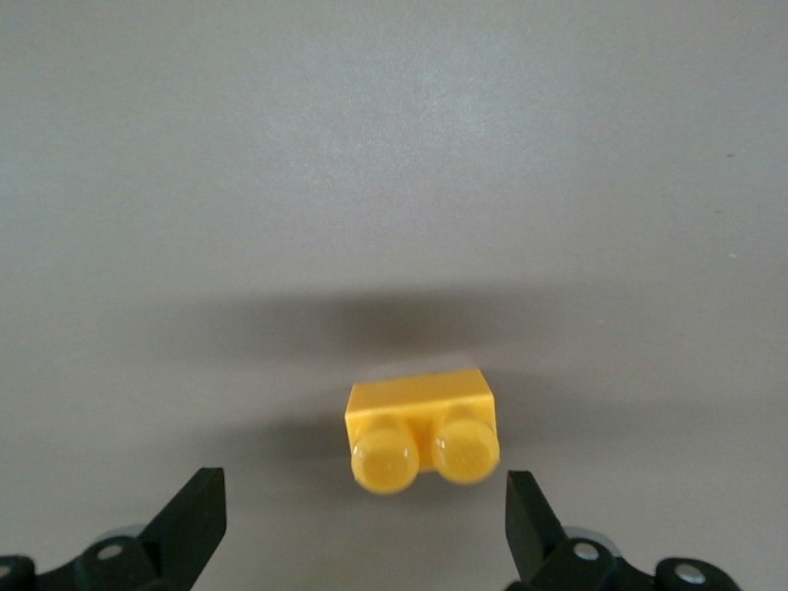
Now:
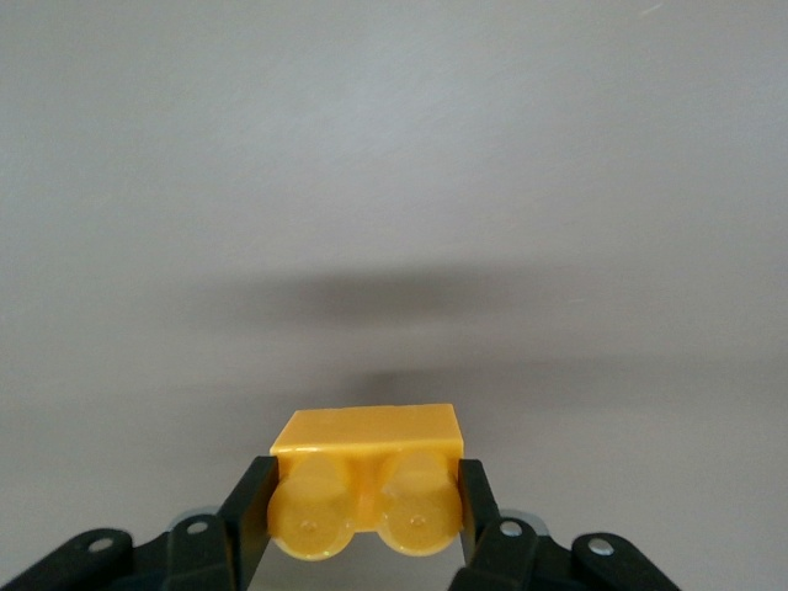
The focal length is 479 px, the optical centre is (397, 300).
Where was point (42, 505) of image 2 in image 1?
[58, 512]
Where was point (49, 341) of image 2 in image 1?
[77, 300]
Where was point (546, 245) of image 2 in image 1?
[710, 182]
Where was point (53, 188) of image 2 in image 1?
[91, 101]
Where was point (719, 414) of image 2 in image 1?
out of view
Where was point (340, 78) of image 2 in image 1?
out of view
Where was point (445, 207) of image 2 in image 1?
[586, 131]
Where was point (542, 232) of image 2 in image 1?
[706, 164]
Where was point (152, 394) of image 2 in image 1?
[203, 370]
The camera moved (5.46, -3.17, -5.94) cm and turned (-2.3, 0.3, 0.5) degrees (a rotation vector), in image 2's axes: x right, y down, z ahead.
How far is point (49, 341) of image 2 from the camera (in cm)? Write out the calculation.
In image 1: (77, 300)
Lens distortion: small
Without the rotation = (77, 300) rotated by (2.3, -0.3, -0.5) degrees = (73, 284)
Shift in y = 284 - 341 = -57 px
Pixels from centre = 284 - 300 = -16 px
Depth = (focal length × move down - pixels from centre × move ahead) / shift = (479 × (-3.17) - (-16) × (-5.94)) / (-57) = (-1518.43 - 95.04) / (-57) = -1613.47 / (-57) = 28.3 cm
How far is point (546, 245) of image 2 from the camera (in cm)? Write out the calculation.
In image 1: (710, 182)
Lens distortion: small
Without the rotation = (710, 182) rotated by (2.3, -0.3, -0.5) degrees = (709, 159)
Shift in x = 709 - 546 = 163 px
Pixels from centre = 709 - 397 = 312 px
Depth = (focal length × move right - pixels from centre × move ahead) / shift = (479 × 5.46 - 312 × (-5.94)) / 163 = (2615.34 - (-1853.28)) / 163 = 4468.62 / 163 = 27.4 cm
